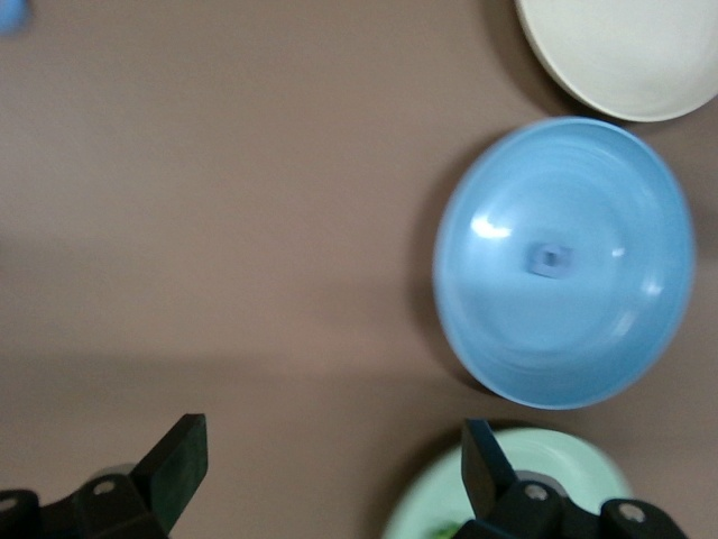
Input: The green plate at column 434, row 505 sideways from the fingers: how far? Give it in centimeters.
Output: Right 6.2 cm.
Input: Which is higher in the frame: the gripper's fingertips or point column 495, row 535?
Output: The gripper's fingertips.
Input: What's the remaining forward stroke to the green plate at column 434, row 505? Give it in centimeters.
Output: 13.9 cm.
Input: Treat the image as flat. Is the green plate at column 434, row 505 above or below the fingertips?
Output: Below.
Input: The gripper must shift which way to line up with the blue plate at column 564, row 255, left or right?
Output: Right.
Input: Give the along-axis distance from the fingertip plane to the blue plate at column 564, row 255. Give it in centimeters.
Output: 16.2 cm.
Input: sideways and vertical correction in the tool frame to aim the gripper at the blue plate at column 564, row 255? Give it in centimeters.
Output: Right 15.9 cm, up 6.2 cm.
